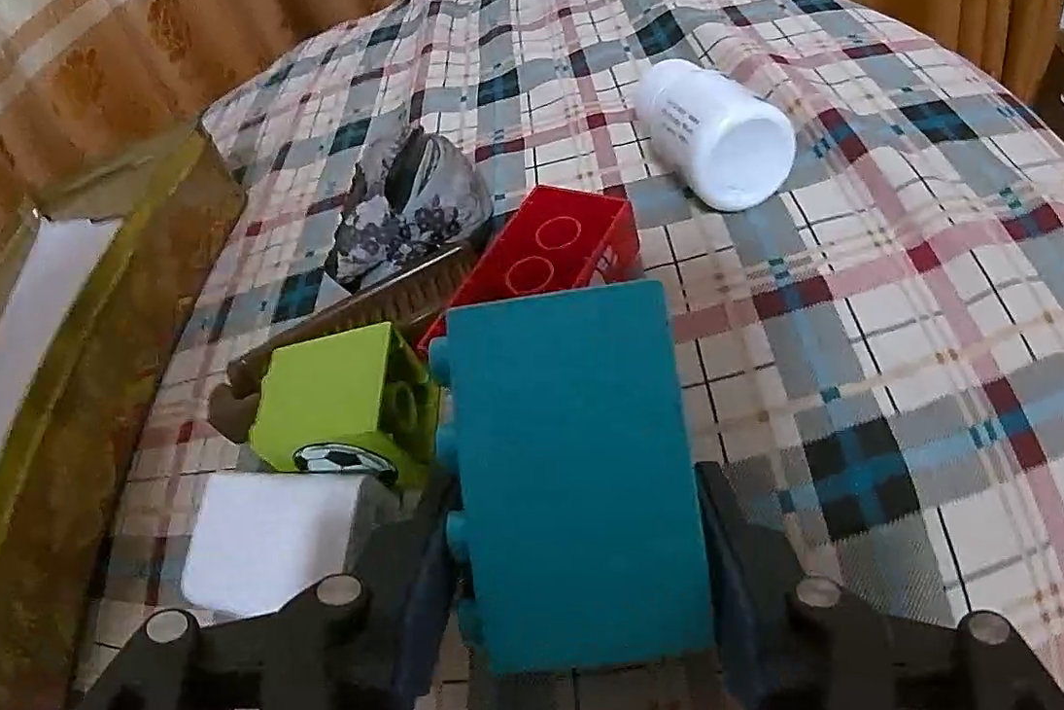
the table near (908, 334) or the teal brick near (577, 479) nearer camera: The teal brick.
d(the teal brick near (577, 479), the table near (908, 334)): 3.7 in.
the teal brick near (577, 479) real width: 1.5 in.
